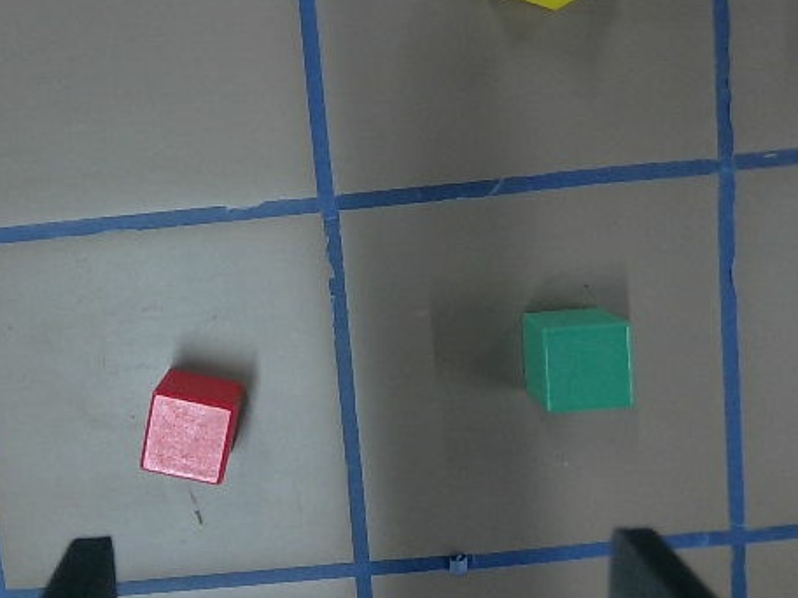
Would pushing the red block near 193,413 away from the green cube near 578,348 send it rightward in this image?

no

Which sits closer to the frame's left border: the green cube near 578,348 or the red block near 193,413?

the red block

